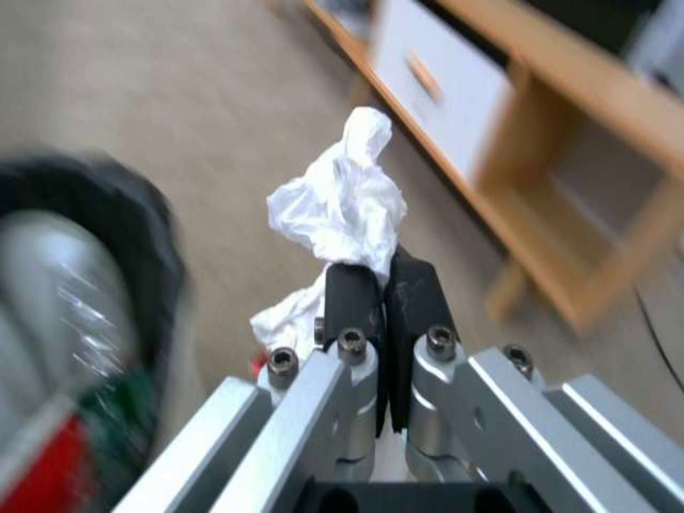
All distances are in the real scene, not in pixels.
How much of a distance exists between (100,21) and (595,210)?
1.630m

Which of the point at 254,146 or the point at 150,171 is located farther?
the point at 254,146

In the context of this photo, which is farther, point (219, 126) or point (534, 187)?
point (219, 126)

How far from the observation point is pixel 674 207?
48.8 cm

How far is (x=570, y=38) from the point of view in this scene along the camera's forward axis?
2.918 ft

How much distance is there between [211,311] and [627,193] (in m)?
0.910

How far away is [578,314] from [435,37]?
1.976ft

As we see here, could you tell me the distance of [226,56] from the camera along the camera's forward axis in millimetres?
1338

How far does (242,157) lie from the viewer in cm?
97.1

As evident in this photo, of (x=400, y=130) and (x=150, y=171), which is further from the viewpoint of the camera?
(x=400, y=130)

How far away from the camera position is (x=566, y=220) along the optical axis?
32.99 inches

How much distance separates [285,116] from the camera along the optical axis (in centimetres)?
116.9

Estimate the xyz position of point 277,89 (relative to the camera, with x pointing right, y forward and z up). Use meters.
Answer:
(-0.235, 1.272, 0.453)

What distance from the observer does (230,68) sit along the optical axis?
1.287 meters

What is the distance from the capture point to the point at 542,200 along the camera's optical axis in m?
0.852

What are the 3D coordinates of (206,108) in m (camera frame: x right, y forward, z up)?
(-0.419, 1.077, 0.339)

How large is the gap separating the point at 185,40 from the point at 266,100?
0.423 meters

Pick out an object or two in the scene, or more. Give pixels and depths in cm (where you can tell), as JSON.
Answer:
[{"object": "cabinet", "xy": [570, 179], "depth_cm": 85.2}, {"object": "tissue", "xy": [343, 199]}]
